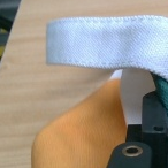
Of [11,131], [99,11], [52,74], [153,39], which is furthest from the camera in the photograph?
[99,11]

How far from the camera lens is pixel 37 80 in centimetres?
23.8

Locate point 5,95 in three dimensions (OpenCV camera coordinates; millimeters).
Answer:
(-64, 11, 234)

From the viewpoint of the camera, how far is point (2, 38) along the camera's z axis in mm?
1317

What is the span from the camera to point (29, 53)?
0.262m

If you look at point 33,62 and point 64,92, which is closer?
point 64,92

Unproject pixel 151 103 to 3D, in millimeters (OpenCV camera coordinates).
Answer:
(26, 7, 94)

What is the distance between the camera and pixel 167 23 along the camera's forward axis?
0.096 metres

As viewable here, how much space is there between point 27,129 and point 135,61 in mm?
131

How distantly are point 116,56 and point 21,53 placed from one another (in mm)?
174

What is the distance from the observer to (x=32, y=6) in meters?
0.314

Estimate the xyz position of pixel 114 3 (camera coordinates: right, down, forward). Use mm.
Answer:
(35, -90, 287)

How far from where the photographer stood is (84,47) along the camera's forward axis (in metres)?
0.112

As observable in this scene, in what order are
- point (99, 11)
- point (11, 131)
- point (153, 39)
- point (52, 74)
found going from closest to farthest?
point (153, 39) < point (11, 131) < point (52, 74) < point (99, 11)

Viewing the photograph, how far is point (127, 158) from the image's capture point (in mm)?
67

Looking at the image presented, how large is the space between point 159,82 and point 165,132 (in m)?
0.029

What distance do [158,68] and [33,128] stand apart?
0.446 ft

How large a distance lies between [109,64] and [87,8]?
7.79 inches

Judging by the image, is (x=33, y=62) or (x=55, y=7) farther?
(x=55, y=7)

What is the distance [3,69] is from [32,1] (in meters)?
0.106

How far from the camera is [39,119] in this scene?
0.210 m

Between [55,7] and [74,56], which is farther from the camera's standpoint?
[55,7]

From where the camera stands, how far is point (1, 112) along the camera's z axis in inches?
8.80
